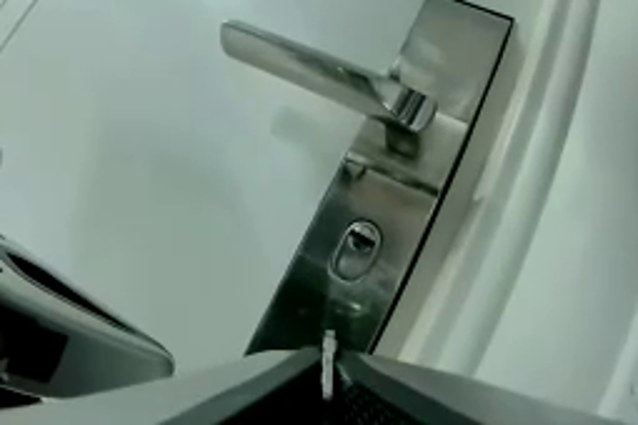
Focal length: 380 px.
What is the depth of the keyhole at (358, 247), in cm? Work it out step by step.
Real size ~ 4.0 cm
Opposite edges: (345, 280), (370, 220)
Apparent size = sqrt((370 - 345)**2 + (280 - 220)**2) = 65 px
Depth = focal length * real size / apparent size = 380 * 4.0 / 65 = 23.4 cm
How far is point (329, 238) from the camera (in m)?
0.23
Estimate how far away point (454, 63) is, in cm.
26.3
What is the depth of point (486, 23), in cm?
27.1
